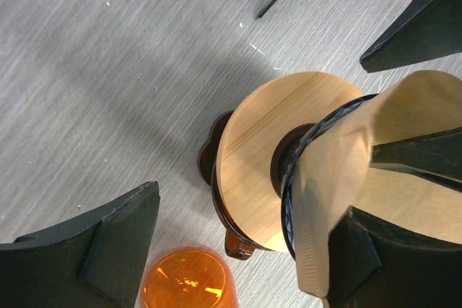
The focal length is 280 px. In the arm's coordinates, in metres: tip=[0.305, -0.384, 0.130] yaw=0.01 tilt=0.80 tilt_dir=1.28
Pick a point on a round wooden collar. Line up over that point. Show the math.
Round wooden collar: pixel (290, 102)
Where the gripper would land: (223, 182)
Gap right in the picture ≈ 0.042 m
Gap up in the picture ≈ 0.048 m
Picture right, in the arm's axes = (cos(yaw), sin(yaw)) = (cos(0.01), sin(0.01)) = (1.000, 0.010)
Picture up, in the arm's axes = (-sin(yaw), cos(yaw)) = (-0.010, 1.000)
Move = gap right * picture right + gap up * picture up = 0.042 * (1.000, 0.010) + 0.048 * (-0.010, 1.000) = (0.042, 0.048) m
New position = tip + move = (0.305, -0.384) + (0.042, 0.048) = (0.347, -0.336) m
Length of the move = sqrt(0.042^2 + 0.048^2) = 0.064 m
Already lined up (within 0.02 m)? 0.064 >= 0.02, so no
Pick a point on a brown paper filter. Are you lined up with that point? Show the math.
Brown paper filter: pixel (428, 105)
Where the gripper would land: (223, 182)
Gap right in the picture ≈ 0.056 m
Gap up in the picture ≈ 0.042 m
Picture right, in the arm's axes = (cos(yaw), sin(yaw)) = (cos(0.01), sin(0.01)) = (1.000, 0.010)
Picture up, in the arm's axes = (-sin(yaw), cos(yaw)) = (-0.010, 1.000)
Move = gap right * picture right + gap up * picture up = 0.056 * (1.000, 0.010) + 0.042 * (-0.010, 1.000) = (0.056, 0.043) m
New position = tip + move = (0.305, -0.384) + (0.056, 0.043) = (0.361, -0.341) m
Length of the move = sqrt(0.056^2 + 0.043^2) = 0.071 m
Lined up (within 0.02 m)? 0.071 >= 0.02, so no
